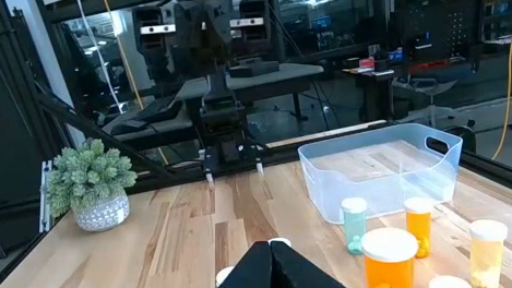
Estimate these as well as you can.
**Question:** Along the direction of approach, how far does the large white cap near [488, 230] lie ahead of the tips?
**Answer:** 168 millimetres

**Question:** So is the orange medicine bottle near [389, 243] left of the fingers, or right of them?
**Answer:** right

**Question:** Determine the left-right offset of the large white cap near [488, 230] from the fingertips.
**Answer:** 195 millimetres right

**Question:** At what distance from the camera does the orange medicine bottle near [389, 243] appear?
**Answer:** 295 millimetres

